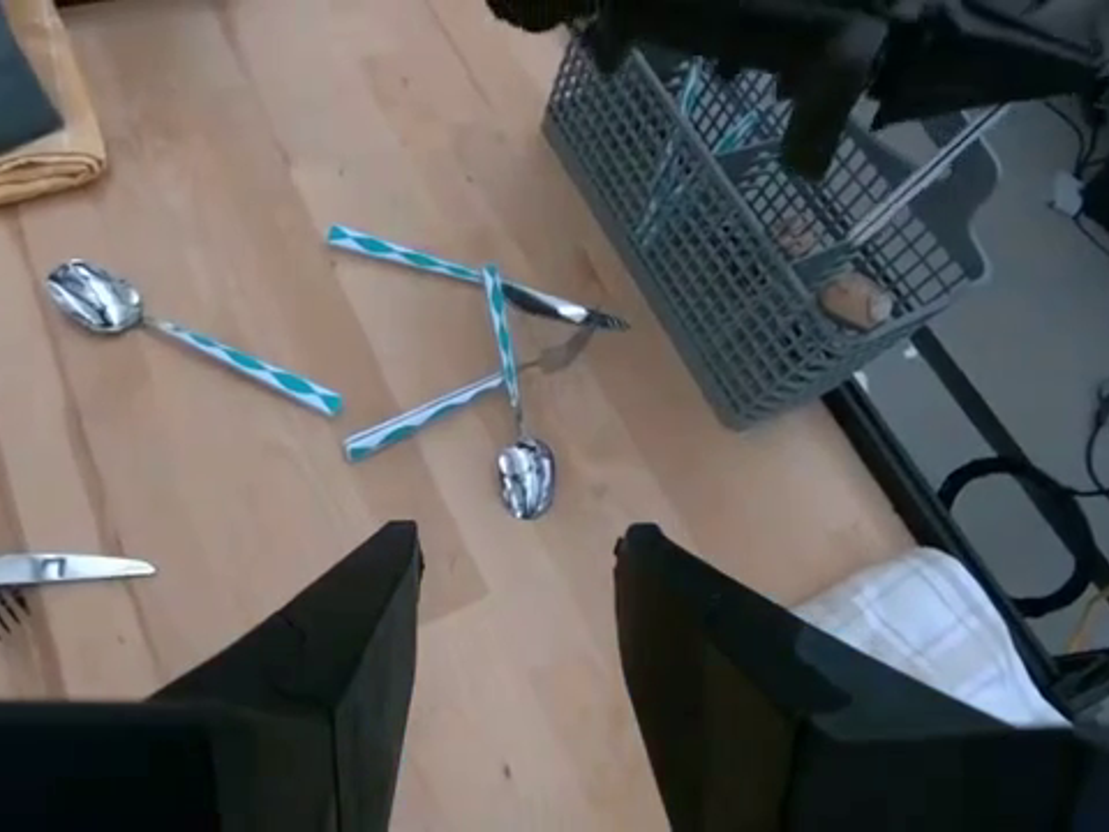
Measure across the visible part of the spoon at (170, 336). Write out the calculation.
Real size ≈ 20.0 cm
Opposite edges: (48, 275), (327, 415)
Size in the image = √((327 − 48)² + (415 − 275)²) = 312 px
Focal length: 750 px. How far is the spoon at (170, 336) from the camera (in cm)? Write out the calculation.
Depth = focal length × real size ÷ size in the image = 750 × 20.0 ÷ 312 = 48.1 cm
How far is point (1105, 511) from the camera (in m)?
1.583
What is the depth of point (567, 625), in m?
0.453
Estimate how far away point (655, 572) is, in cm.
8.8
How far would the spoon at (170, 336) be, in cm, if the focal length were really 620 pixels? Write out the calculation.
Depth = focal length × real size ÷ size in the image = 620 × 20.0 ÷ 312 = 39.7 cm
